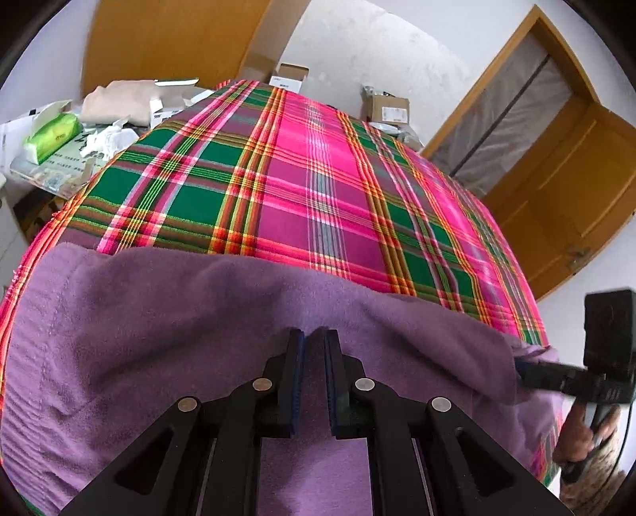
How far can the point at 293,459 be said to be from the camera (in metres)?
0.084

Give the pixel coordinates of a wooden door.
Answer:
(564, 190)

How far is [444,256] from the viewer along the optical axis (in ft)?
0.891

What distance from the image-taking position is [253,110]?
28.8 centimetres

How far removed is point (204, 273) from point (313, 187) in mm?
156

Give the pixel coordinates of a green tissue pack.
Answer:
(52, 137)

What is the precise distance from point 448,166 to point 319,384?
1969 millimetres

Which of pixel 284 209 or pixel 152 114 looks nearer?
pixel 284 209

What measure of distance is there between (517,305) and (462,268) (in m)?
0.186

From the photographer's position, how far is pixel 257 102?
12.51 inches

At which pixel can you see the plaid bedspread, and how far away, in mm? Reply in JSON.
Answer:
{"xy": [301, 190], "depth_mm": 217}

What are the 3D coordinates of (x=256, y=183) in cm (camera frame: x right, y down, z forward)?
(-5.2, -7.8, 19.7)

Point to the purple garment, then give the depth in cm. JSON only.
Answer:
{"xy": [167, 341], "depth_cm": 8.5}

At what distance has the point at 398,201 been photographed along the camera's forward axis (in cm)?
29.4

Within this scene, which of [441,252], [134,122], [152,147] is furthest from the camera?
[134,122]

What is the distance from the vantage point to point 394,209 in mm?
276

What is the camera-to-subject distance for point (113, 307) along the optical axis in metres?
0.073

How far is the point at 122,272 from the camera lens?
0.264ft

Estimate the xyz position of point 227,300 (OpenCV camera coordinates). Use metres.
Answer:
(-0.041, 0.013, 0.107)

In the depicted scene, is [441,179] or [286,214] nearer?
[286,214]

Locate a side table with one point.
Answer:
(43, 174)

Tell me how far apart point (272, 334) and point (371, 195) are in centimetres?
21.3
